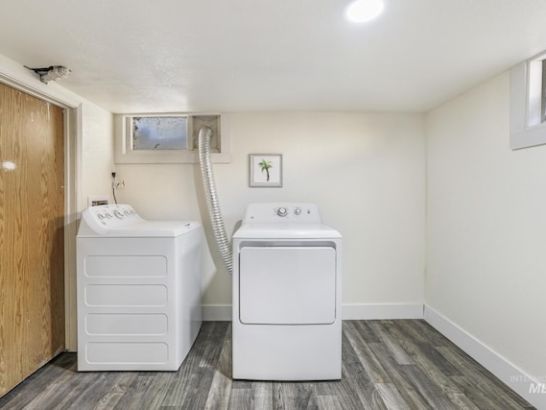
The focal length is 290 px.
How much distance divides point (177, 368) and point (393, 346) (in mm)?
1611

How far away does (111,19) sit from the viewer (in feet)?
4.13

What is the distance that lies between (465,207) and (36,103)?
3.11 metres

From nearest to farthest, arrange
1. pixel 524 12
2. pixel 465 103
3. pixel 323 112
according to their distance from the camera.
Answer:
pixel 524 12 → pixel 465 103 → pixel 323 112

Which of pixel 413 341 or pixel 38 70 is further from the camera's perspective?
pixel 413 341

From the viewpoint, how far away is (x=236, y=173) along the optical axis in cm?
270

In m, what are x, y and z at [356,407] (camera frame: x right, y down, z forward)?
(0.46, 1.12, 1.59)

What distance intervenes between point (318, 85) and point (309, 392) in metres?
1.99

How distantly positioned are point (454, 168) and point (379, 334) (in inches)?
59.0

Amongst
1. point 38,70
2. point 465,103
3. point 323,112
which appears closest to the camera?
point 38,70

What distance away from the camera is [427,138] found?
271 centimetres

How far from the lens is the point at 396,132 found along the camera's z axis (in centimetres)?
272

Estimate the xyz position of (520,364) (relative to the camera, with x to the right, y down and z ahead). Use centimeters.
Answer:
(145, 93, 169)

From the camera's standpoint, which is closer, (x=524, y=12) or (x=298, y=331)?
(x=524, y=12)

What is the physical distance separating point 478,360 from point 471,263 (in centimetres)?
66

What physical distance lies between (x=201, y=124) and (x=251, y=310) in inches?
72.5

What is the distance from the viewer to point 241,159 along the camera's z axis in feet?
8.85

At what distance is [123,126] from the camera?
268cm

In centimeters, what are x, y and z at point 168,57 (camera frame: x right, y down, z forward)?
(-58, -83, 161)

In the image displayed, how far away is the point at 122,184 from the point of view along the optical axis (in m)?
2.67

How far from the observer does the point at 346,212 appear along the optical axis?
272cm

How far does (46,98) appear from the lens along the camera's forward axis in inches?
76.3

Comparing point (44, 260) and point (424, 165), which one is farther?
point (424, 165)
